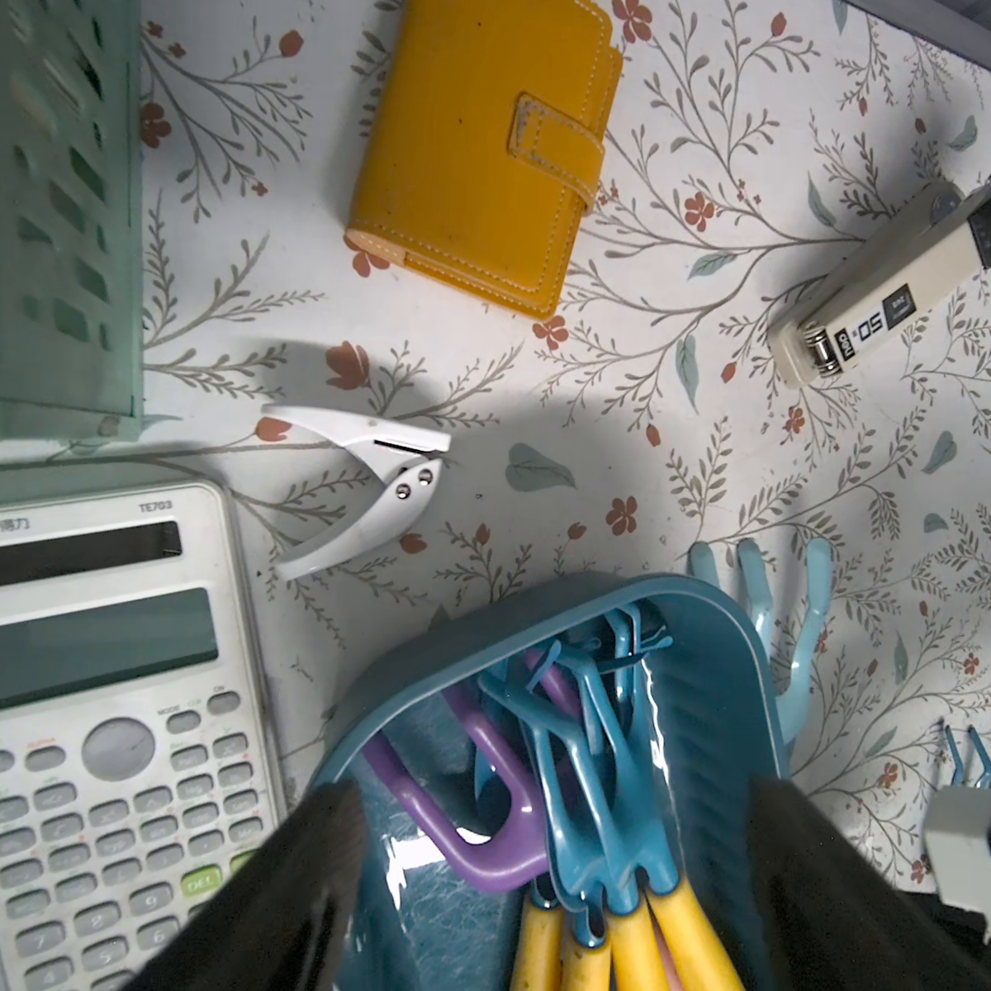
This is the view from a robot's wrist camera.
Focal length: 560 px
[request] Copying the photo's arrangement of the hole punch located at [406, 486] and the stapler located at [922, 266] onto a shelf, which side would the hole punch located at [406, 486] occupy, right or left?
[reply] Left.
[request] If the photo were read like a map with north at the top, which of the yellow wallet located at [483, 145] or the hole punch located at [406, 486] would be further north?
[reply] The yellow wallet.
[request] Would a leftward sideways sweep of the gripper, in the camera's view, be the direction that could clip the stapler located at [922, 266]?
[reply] No.
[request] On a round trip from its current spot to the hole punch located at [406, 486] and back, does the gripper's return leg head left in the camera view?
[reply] No.
